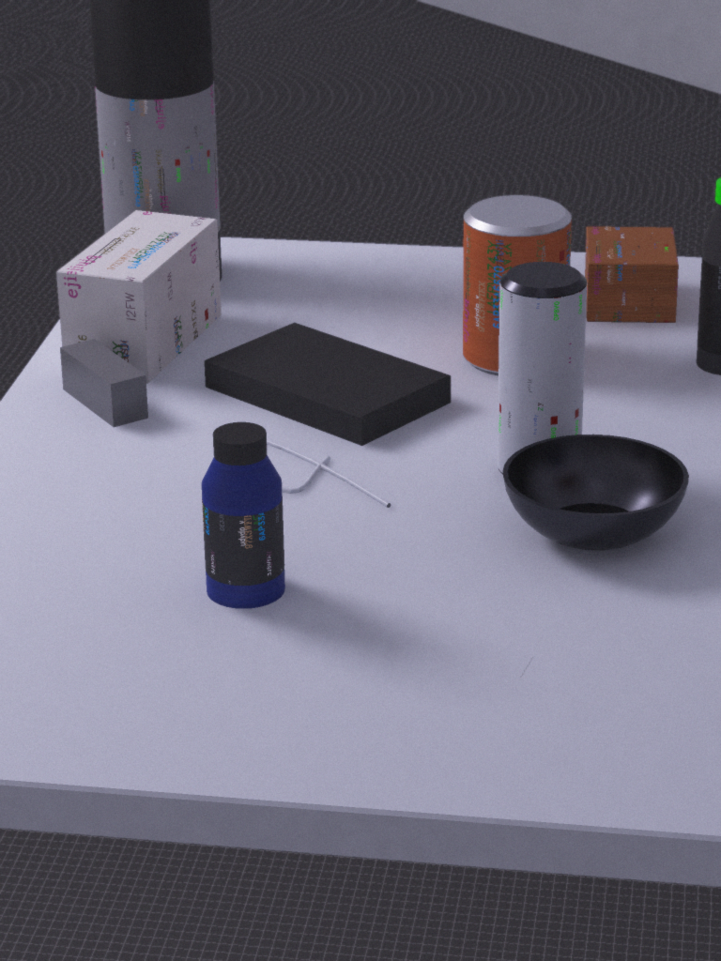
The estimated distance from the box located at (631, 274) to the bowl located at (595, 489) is 1ft.
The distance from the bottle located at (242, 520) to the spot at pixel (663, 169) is 12ft.
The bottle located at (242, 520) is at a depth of 4ft.
